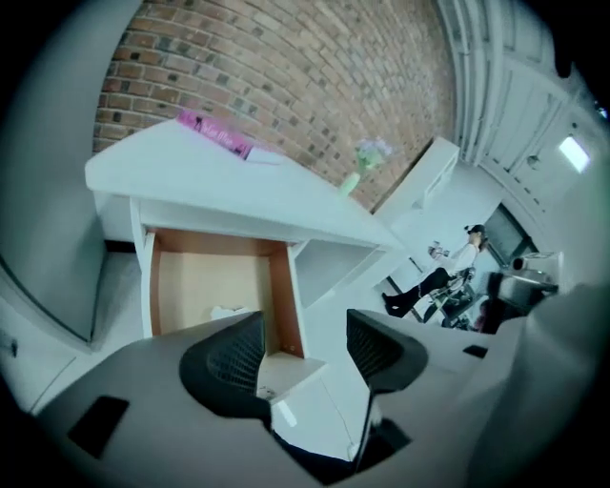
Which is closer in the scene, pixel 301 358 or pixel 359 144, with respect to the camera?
pixel 301 358

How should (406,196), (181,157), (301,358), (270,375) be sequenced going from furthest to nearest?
(406,196), (301,358), (270,375), (181,157)

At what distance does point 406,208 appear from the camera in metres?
1.395

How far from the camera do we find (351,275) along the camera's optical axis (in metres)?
1.178

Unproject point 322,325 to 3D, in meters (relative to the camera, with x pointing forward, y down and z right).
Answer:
(1.085, 0.679, 0.139)

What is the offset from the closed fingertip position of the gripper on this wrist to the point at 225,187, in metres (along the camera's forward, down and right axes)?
(0.038, -0.118, -0.101)

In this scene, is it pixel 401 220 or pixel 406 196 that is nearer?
pixel 406 196

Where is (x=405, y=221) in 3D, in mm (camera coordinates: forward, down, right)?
(2114, -358, 1665)

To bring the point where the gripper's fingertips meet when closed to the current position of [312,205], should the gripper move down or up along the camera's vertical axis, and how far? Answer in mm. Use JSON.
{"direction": "up", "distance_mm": 129}

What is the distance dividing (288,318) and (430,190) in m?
1.998

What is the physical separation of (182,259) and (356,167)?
1.236 meters

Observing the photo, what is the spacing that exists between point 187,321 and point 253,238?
23.3 centimetres

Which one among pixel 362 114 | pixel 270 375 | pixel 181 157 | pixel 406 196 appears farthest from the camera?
pixel 406 196

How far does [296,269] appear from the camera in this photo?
1196 millimetres

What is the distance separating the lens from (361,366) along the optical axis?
6.8 cm

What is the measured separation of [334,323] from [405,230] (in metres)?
2.188

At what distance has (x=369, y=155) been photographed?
23.44 inches

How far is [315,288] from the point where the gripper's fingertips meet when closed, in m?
0.969

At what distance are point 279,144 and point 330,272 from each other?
824 millimetres

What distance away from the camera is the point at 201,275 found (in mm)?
291

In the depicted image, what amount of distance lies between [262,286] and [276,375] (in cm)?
22.3

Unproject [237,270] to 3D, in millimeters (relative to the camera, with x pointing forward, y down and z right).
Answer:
(356, 72, -179)

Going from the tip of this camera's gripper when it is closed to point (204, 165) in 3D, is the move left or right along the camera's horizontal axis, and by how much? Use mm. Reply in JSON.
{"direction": "left", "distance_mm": 140}

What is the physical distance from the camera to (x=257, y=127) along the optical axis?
0.553 metres

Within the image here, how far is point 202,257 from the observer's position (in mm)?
307

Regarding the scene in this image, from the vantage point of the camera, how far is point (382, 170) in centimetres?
122.8

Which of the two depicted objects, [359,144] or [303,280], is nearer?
[359,144]
